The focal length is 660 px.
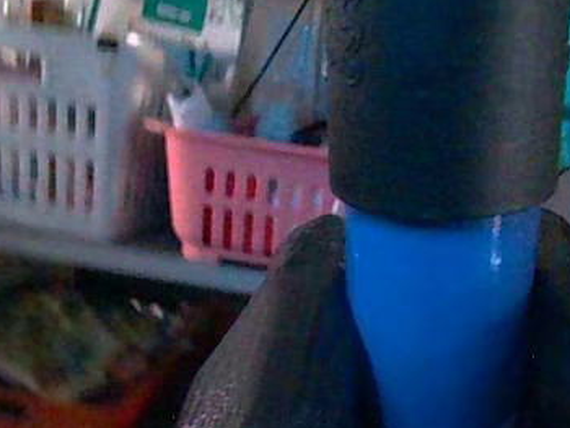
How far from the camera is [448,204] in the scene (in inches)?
2.33

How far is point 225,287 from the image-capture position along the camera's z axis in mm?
666

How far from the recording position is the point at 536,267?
0.073m

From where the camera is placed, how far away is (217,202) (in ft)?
2.104

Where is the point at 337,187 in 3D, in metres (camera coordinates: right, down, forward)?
(0.005, -0.003, 0.067)

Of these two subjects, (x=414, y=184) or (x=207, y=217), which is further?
(x=207, y=217)

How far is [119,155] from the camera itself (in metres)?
0.677

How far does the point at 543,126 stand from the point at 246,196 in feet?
1.891

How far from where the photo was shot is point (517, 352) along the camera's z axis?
67 millimetres

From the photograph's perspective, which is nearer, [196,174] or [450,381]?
[450,381]

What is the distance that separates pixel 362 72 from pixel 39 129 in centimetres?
67.5

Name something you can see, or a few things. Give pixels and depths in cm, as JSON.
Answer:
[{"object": "broom", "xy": [440, 313], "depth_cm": 6.3}]

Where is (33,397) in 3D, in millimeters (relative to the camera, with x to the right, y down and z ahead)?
(-248, 184, 693)

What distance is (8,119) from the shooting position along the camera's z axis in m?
0.691

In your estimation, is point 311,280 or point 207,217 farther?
point 207,217

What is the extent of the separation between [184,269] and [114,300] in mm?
298

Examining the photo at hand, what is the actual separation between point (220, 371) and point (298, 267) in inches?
0.61

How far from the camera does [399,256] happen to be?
0.208 feet
